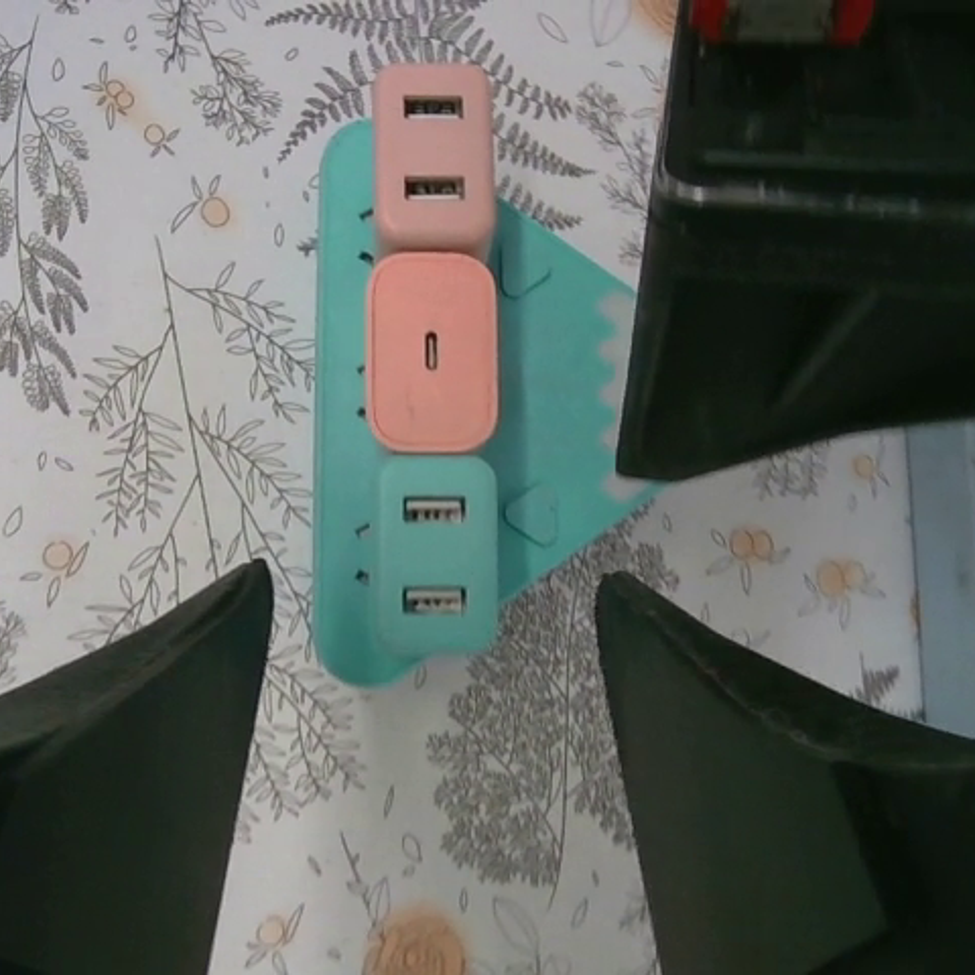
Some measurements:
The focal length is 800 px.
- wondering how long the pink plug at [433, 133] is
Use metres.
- At full length, the pink plug at [433, 133] measures close to 0.04 m.
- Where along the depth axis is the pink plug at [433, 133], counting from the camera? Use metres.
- The depth of the pink plug at [433, 133] is 0.17 m.
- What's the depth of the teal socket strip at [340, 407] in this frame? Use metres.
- The photo places the teal socket strip at [340, 407] at a depth of 0.21 m.
